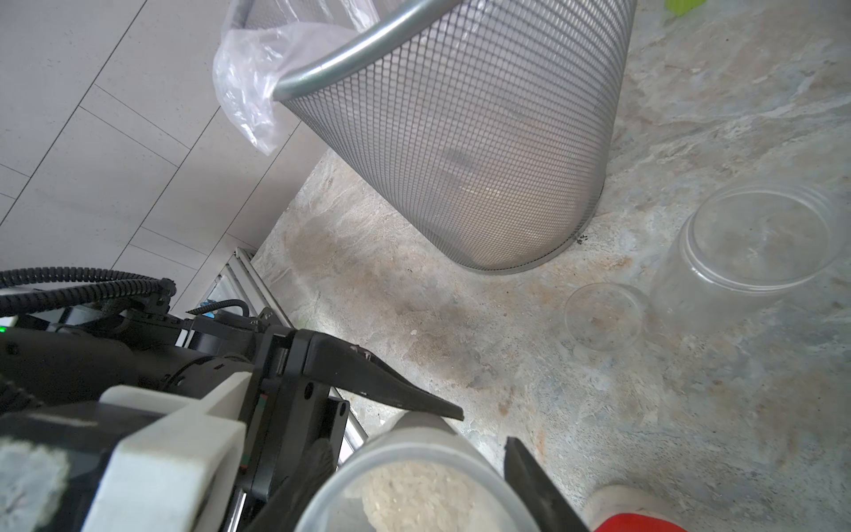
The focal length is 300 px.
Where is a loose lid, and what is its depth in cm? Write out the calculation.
Pixel: (603, 315)
Endpoints: (607, 282), (607, 351)
Size in pixels = 351 - 282 = 69 px
Actual size: about 6.4 cm
Depth = focal length * actual size / size in pixels = 300 * 6.4 / 69 = 27.8 cm
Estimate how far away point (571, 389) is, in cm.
28.9
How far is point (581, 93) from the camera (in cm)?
17.9
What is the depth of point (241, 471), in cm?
13.9
